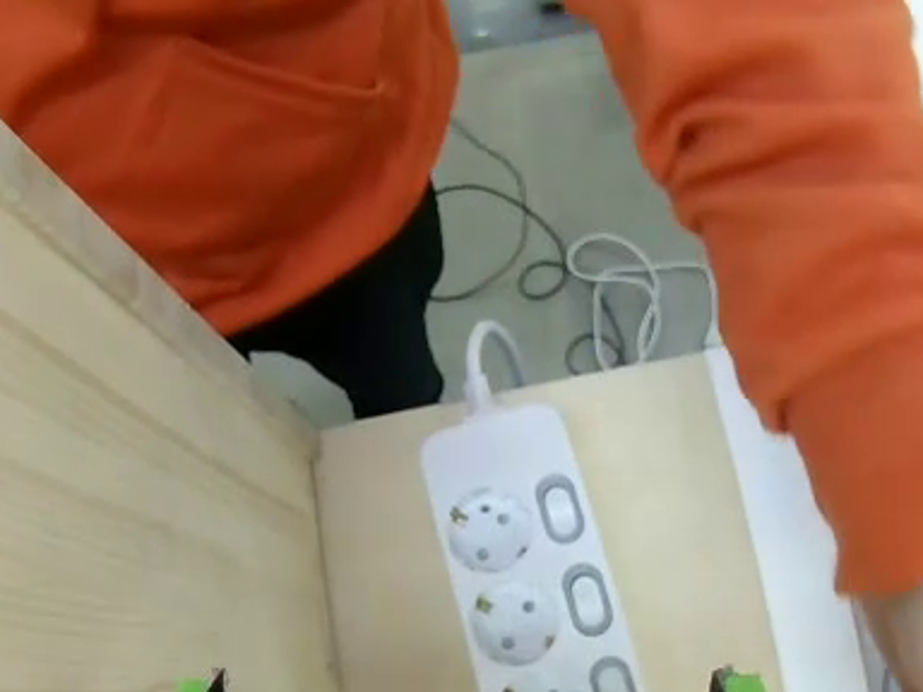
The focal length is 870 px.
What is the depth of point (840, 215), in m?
0.205
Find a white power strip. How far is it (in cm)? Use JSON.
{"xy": [549, 635], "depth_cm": 36.1}
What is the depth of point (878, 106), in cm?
20.4
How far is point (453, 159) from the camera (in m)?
1.598
